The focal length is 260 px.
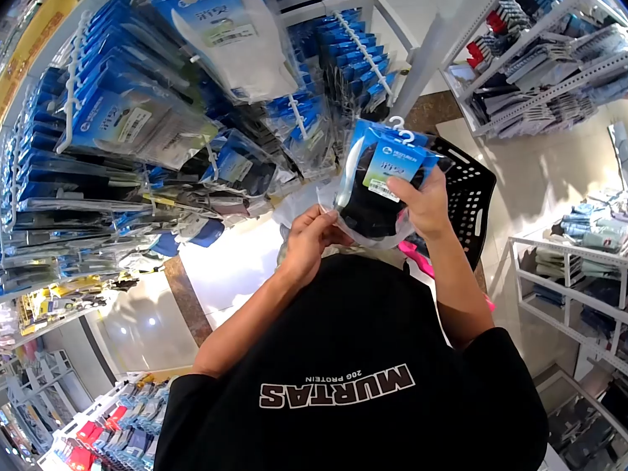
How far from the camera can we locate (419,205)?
30.3 cm

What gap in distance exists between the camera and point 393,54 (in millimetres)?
349

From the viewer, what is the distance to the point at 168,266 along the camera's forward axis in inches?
72.63

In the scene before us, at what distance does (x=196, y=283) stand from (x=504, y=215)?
2.308m

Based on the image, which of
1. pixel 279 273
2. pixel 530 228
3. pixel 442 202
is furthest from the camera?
pixel 530 228

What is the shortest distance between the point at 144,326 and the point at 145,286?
1.657 ft

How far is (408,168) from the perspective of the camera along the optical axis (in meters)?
0.282

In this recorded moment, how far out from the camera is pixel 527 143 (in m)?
1.307

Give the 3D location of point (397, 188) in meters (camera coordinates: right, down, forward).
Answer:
(0.101, -0.058, 0.299)

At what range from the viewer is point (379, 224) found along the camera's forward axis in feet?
1.334

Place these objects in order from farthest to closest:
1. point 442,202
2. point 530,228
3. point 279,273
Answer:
point 530,228 → point 279,273 → point 442,202

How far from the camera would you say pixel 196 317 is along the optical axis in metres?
1.812

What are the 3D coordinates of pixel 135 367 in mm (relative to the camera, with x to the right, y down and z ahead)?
(-2121, 1497, 2166)

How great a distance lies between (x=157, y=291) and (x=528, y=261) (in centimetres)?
295.1

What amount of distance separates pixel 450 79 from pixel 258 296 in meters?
1.861

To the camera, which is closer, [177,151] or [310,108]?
[177,151]

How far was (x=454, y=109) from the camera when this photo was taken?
1452mm

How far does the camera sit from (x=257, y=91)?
1.017ft

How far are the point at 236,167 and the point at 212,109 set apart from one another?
0.125 meters

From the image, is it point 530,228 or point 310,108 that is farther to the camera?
point 530,228

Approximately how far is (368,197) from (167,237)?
0.768m

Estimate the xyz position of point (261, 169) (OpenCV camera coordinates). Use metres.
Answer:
(-0.118, -0.150, 0.562)
